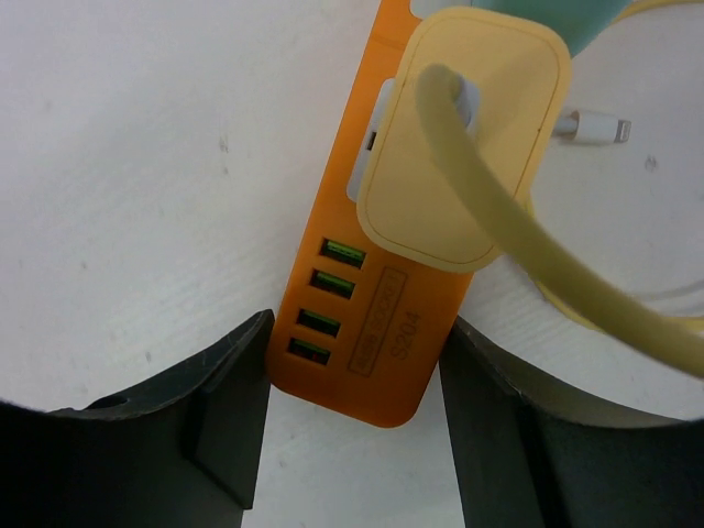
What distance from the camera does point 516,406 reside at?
0.244 feet

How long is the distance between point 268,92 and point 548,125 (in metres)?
0.09

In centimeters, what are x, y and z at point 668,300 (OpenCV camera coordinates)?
(10.4, 1.0, 14.4)

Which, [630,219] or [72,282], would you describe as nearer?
[630,219]

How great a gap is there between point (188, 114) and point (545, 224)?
0.13 m

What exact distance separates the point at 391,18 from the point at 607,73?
0.244 ft

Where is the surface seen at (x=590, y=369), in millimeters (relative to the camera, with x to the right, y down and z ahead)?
(81, 34, 151)

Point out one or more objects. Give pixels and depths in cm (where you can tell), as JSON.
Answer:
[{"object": "yellow plug", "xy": [462, 132]}, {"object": "orange strip", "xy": [330, 286], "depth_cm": 11.8}]

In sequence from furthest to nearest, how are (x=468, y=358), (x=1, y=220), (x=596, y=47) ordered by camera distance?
(x=1, y=220) → (x=596, y=47) → (x=468, y=358)

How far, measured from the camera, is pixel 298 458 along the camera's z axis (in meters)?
0.17

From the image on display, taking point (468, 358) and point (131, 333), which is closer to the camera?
point (468, 358)

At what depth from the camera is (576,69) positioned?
5.28 inches

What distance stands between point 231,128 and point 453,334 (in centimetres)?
10.0

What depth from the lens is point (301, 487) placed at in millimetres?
168

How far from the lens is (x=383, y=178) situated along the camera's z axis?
95mm

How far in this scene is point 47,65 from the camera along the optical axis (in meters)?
0.15

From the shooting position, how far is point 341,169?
113 mm

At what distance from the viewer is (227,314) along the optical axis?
0.519 feet
